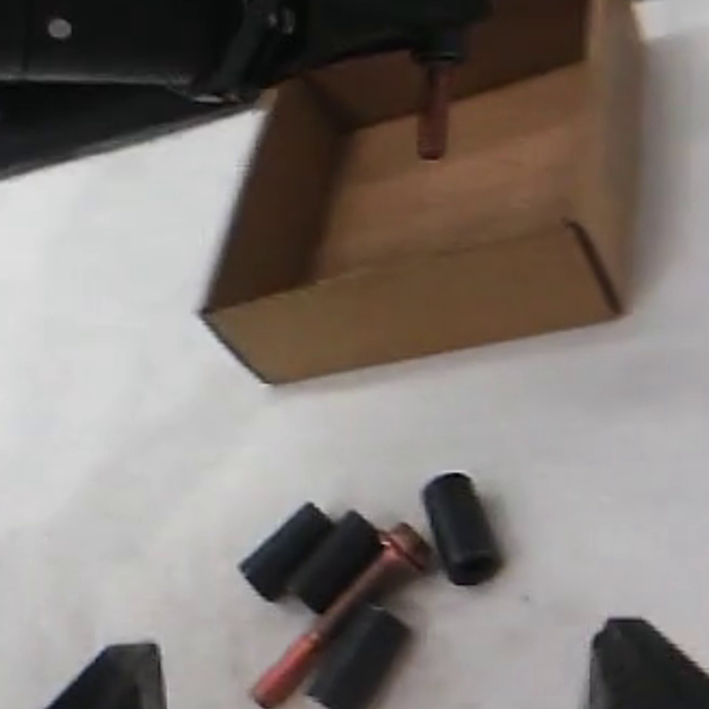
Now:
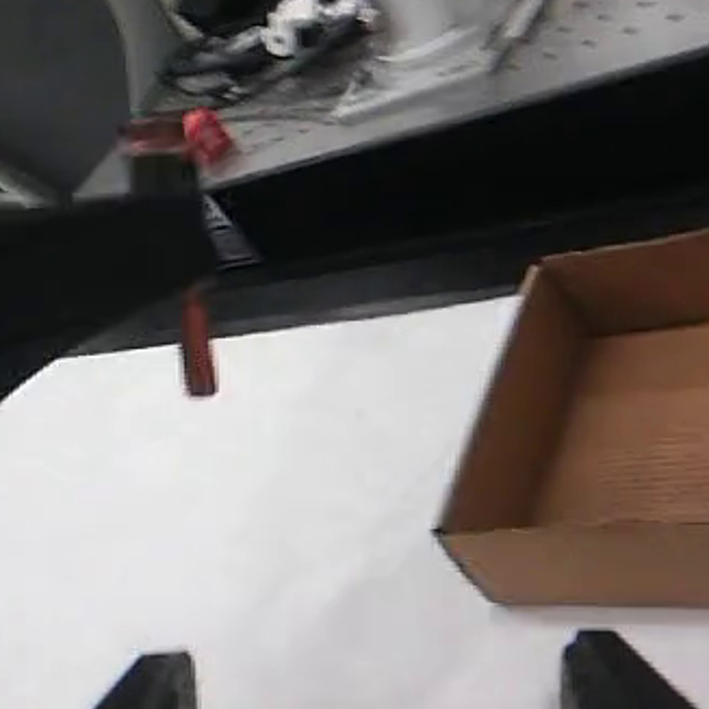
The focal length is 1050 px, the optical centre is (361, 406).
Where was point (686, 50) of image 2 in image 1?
out of view
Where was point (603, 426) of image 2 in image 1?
[362, 207]
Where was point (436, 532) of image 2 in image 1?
[202, 313]
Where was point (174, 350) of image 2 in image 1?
out of view
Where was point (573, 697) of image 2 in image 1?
on the gripper
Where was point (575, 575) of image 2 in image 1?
[342, 335]
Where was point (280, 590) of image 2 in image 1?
[51, 412]
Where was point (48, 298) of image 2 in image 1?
moved
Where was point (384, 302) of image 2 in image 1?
[137, 128]
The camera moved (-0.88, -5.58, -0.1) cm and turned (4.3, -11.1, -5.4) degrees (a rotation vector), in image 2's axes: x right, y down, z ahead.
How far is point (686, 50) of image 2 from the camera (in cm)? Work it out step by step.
Same point in image 1: out of view, so can't triangulate
Depth by eye ≈ 51.1 cm
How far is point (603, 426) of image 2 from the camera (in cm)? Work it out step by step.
Same point in image 1: (362, 207)
Lens distortion: small
Without the rotation = (362, 207) rotated by (-4.3, 11.1, 5.4) degrees = (582, 295)
Parallax in y = 295 - 426 = -131 px
Pixels from centre = 295 - 406 = -111 px
Depth = (focal length * move down - pixels from centre * move ahead) / parallax = (1050 * (-5.58) - (-111) * (-0.1)) / (-131) = (-5859 - 11.1) / (-131) = -5870.1 / (-131) = 44.8 cm
